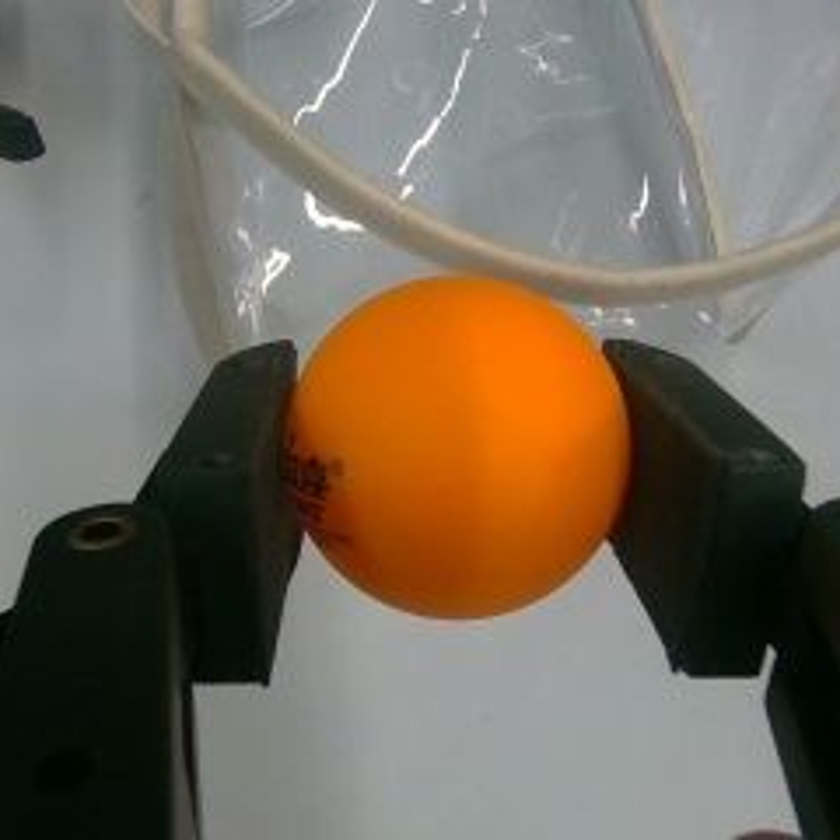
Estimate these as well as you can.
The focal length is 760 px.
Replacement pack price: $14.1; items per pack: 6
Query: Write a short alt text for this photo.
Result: A black gripper holds an orange ball with dark printing in front of clear plastic with beige edging.
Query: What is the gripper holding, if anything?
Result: The gripper is holding an orange ball between its two black jaws.
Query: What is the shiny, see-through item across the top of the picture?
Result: Clear plastic with beige edging
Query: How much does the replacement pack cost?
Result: $14.1
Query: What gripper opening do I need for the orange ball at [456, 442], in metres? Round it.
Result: 0.04
